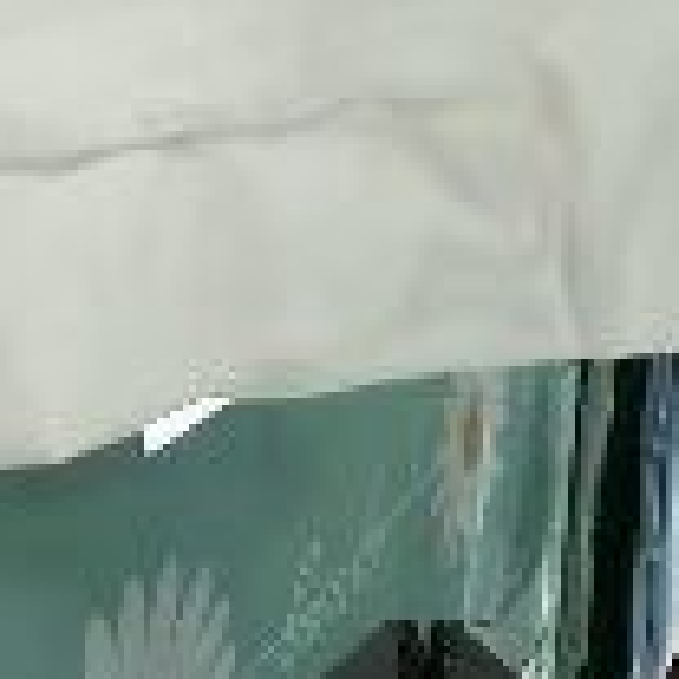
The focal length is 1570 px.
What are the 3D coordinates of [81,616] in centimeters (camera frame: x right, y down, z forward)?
(-5.9, 6.4, 36.2)

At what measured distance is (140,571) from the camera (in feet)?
1.272

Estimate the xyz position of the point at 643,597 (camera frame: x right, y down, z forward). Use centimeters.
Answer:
(18.3, 15.6, 93.4)

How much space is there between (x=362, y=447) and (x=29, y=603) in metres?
0.215

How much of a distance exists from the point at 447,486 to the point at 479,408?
48 mm

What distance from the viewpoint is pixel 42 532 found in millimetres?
341

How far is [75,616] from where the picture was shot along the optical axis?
35.9 cm

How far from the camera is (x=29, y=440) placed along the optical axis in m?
0.312

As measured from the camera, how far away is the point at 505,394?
0.725m

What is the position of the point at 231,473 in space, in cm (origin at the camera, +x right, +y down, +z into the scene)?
(-3.0, 3.7, 43.5)

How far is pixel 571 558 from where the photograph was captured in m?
0.907

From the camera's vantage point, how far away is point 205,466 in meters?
0.418

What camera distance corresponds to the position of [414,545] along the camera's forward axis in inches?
24.11

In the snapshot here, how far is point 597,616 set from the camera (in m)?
0.943
